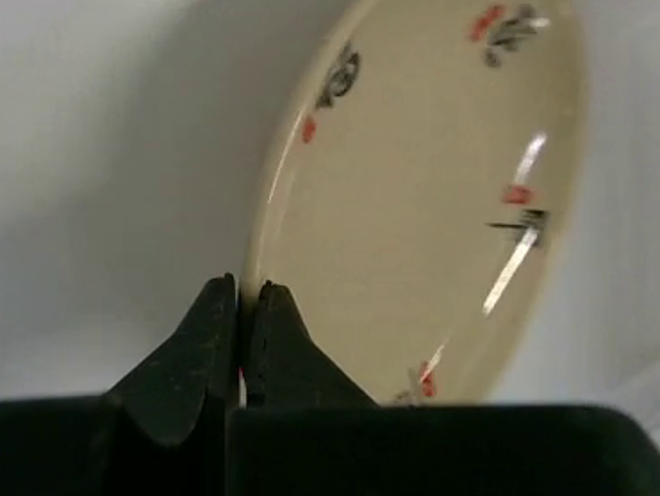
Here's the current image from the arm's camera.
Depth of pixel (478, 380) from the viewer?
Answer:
Roughly 9.4 inches from the viewpoint.
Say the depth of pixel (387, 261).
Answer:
Roughly 8.0 inches.
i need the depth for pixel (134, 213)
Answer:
Pixel (134, 213) sits about 7.2 inches away.
